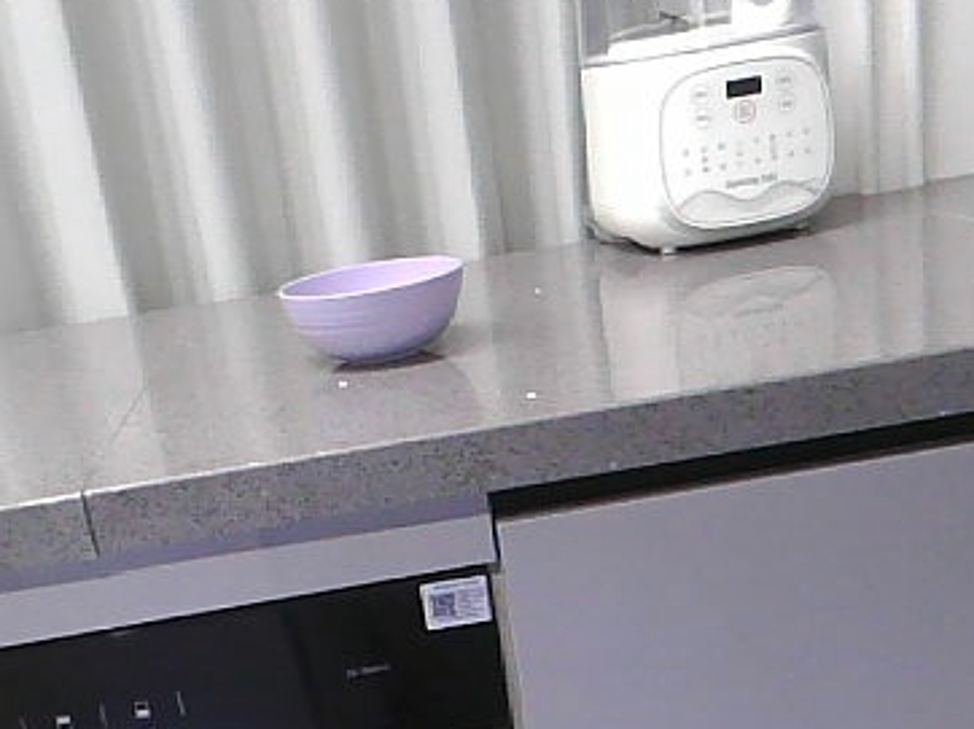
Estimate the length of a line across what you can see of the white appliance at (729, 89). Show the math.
True span ≈ 21.7 cm
Opposite edges: (582, 96), (827, 85)
Apparent span = √((827 − 582)² + (96 − 85)²) = 245 px
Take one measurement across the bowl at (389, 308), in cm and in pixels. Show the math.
True span ≈ 11.7 cm
Opposite edges: (295, 328), (458, 295)
Apparent span = √((458 − 295)² + (328 − 295)²) = 166 px
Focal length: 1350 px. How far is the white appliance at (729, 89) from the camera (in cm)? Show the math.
Depth = focal length × true span ÷ apparent span = 1350 × 21.7 ÷ 245 = 119.6 cm
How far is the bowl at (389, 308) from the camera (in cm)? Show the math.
Depth = focal length × true span ÷ apparent span = 1350 × 11.7 ÷ 166 = 95.2 cm
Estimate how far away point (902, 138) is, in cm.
135.4
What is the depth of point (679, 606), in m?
0.824
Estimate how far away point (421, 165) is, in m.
1.375
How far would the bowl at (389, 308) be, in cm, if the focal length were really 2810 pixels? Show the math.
Depth = focal length × true span ÷ apparent span = 2810 × 11.7 ÷ 166 = 198.1 cm
